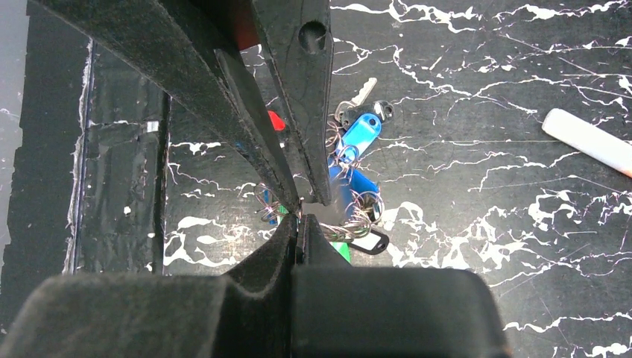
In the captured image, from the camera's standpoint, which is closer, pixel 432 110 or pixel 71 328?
pixel 71 328

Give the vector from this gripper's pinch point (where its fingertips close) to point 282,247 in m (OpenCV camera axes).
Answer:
(-0.003, 0.002, -0.050)

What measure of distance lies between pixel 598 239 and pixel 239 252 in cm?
30.3

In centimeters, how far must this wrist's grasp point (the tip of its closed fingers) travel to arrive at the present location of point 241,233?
13.2

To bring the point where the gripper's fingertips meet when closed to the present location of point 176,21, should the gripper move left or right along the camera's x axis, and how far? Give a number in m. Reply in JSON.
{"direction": "left", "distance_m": 0.025}

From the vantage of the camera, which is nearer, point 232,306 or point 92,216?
point 232,306

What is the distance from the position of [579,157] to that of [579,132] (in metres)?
0.023

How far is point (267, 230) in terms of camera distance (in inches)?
10.52

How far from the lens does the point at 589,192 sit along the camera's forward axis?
279mm

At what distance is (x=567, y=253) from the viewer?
0.886 ft

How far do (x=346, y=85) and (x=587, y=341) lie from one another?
291 mm

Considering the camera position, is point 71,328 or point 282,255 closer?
point 71,328

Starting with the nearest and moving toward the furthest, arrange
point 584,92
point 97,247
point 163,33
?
point 163,33
point 97,247
point 584,92

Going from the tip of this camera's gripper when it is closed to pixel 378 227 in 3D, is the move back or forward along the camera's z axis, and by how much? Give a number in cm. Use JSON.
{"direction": "forward", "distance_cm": 12.0}

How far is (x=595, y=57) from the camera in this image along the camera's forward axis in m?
0.298

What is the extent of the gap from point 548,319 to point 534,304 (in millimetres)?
16

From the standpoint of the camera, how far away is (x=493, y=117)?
28.7 cm

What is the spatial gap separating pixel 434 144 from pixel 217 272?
21.3cm

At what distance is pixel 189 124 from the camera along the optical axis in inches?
10.99

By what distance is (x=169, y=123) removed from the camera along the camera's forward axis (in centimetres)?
28.0

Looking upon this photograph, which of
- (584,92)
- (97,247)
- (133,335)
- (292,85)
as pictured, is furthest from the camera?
(584,92)

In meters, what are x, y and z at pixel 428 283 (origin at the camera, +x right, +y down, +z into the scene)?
(0.011, 0.010, 0.033)

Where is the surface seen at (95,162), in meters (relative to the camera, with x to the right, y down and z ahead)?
(-0.189, -0.017, 0.274)

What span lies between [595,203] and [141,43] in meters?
0.351

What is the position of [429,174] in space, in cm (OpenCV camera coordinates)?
(9.7, -0.6, 27.8)

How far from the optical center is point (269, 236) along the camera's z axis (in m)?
0.267

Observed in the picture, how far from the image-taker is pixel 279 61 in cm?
9.3
